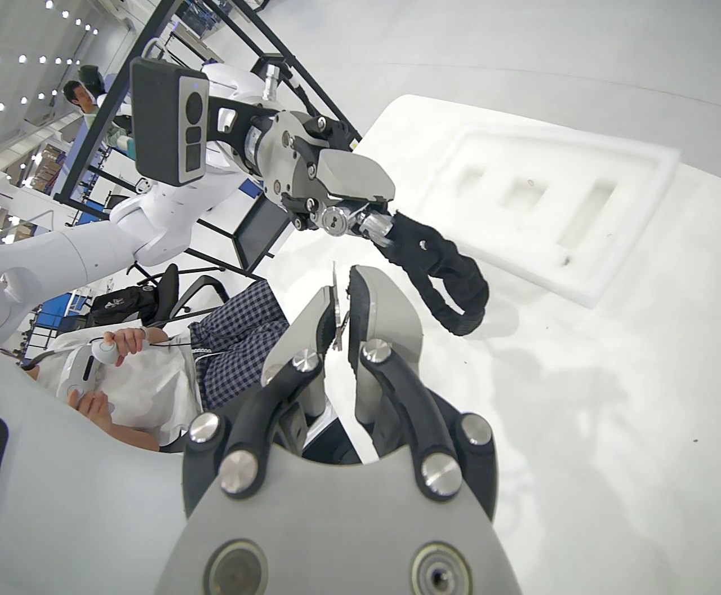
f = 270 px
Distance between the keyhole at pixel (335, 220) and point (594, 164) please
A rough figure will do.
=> The real-world distance between the keyhole at pixel (335, 220) and point (594, 164) is approximately 38 cm.
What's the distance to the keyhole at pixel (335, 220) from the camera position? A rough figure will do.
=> Relative to the camera, the keyhole at pixel (335, 220) sits at a depth of 17 cm.
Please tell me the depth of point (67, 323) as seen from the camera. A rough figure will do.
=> The depth of point (67, 323) is 347 cm.
